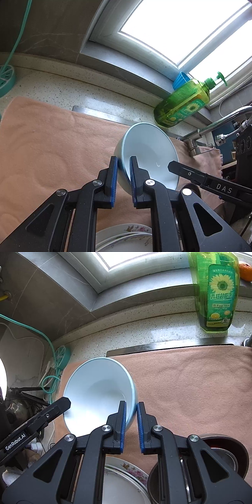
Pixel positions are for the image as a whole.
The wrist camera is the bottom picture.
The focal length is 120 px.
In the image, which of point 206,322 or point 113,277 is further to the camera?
point 113,277

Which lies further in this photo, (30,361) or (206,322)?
(30,361)

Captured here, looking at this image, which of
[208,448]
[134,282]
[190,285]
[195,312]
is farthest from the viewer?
[134,282]

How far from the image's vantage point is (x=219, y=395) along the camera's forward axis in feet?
0.521

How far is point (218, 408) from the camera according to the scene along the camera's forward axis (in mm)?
154

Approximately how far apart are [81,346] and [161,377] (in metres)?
0.347

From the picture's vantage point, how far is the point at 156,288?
0.760 feet

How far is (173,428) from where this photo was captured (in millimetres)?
183

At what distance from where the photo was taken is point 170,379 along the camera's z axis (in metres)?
0.213

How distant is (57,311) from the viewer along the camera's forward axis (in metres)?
0.315

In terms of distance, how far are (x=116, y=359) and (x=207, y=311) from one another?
0.239 m

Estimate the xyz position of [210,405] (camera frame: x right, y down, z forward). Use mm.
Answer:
(143, 49, 163)

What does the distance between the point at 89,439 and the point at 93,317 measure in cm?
38.8

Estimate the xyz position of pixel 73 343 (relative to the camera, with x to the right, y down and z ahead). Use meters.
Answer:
(-0.232, -0.149, 0.478)

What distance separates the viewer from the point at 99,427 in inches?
3.13

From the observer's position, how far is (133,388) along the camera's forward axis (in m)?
0.121

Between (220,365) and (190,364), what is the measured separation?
0.201 feet
